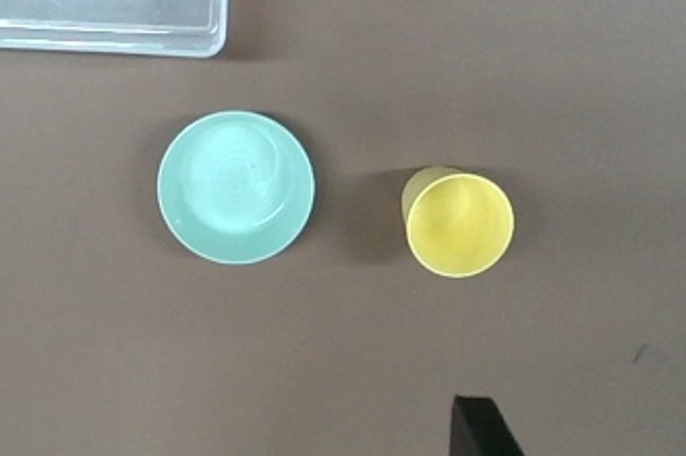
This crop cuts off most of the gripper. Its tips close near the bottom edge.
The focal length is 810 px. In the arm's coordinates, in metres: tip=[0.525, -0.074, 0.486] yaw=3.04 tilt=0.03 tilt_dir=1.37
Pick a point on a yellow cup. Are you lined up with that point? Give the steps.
Yellow cup: pixel (454, 210)
Spot straight below the gripper: (255, 146)
Gap right in the picture ≈ 0.145 m
Gap up in the picture ≈ -0.042 m
Picture right, in the arm's axes = (cos(yaw), sin(yaw)) = (cos(3.04), sin(3.04)) = (-0.995, 0.101)
Picture up, in the arm's axes = (-sin(yaw), cos(yaw)) = (-0.101, -0.995)
Move = gap right × picture right + gap up × picture up = 0.145 × (-0.995, 0.101) + (-0.042) × (-0.101, -0.995) = (-0.140, 0.056) m
New position = tip + move = (0.525, -0.074) + (-0.140, 0.056) = (0.385, -0.018) m
Length of the move = √((-0.140)² + 0.056²) = 0.151 m
Lined up (within 0.02 m)? 0.151 ≥ 0.02, so no
